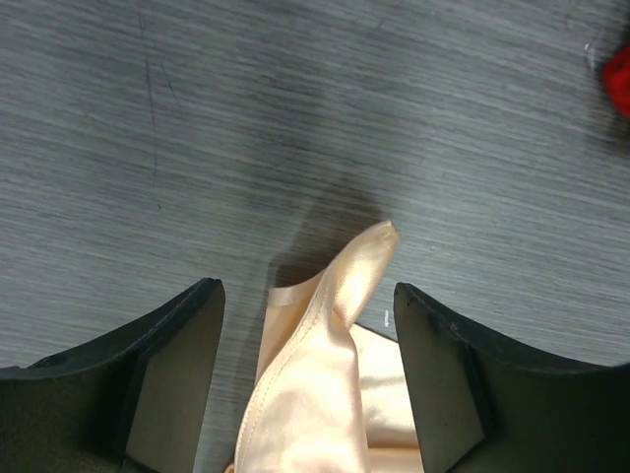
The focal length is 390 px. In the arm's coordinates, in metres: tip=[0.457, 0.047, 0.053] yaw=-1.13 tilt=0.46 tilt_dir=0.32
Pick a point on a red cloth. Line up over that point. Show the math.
Red cloth: at (615, 79)
Going straight down, the gripper lands at: (303, 246)
Error right in the picture: about 0.120 m
Error up in the picture: about 0.074 m
Picture right, in the arm's axes = (cos(yaw), sin(yaw)) = (cos(-1.13), sin(-1.13)) = (0.427, -0.904)
Picture up, in the arm's axes = (-sin(yaw), cos(yaw)) = (0.904, 0.427)
Move = error right * picture right + error up * picture up = 0.120 * (0.427, -0.904) + 0.074 * (0.904, 0.427) = (0.118, -0.077) m
Goal = tip + move = (0.457, 0.047) + (0.118, -0.077) = (0.575, -0.030) m
Distance to move = sqrt(0.118^2 + (-0.077)^2) = 0.141 m
Lined up before moving (within 0.02 m)? 0.141 >= 0.02, so no
